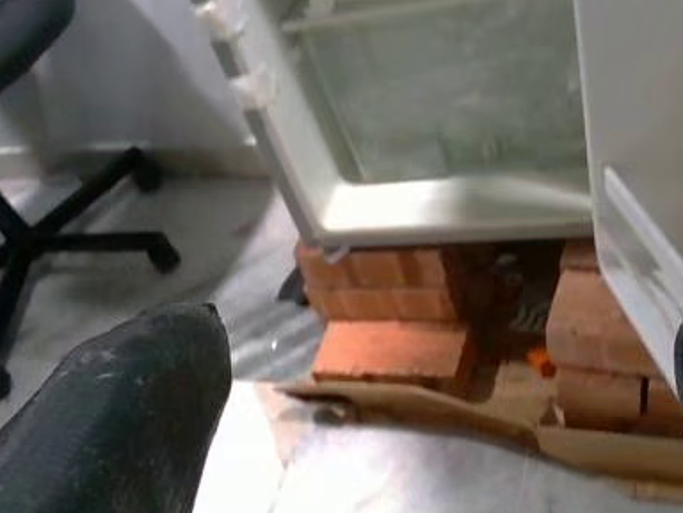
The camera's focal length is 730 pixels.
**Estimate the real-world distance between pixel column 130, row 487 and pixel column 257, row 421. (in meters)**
0.990 m

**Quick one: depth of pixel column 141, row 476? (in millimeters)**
72 mm

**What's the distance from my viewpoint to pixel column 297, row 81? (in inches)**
33.3 in

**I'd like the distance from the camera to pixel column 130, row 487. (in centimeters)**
7.0 cm

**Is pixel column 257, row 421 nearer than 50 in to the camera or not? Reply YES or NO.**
YES

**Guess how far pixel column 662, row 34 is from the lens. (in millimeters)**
454 mm

